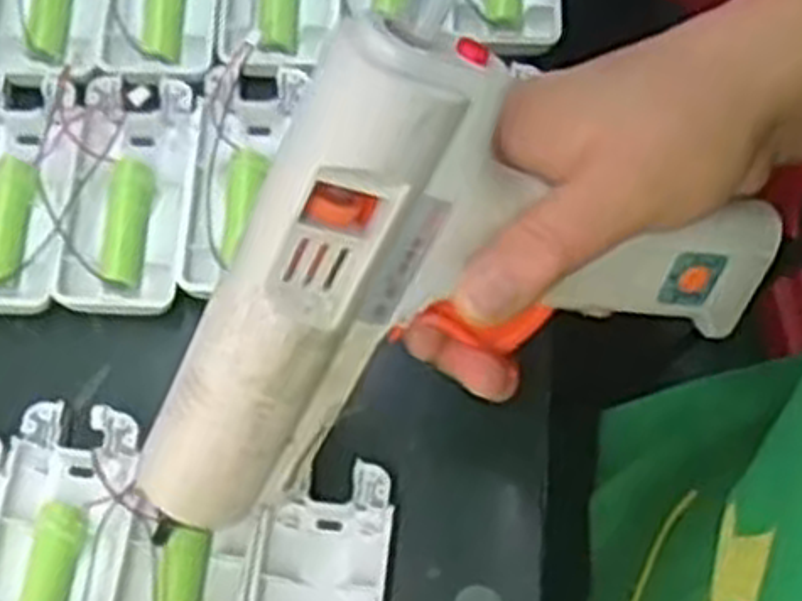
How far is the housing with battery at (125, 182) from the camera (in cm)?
45.6
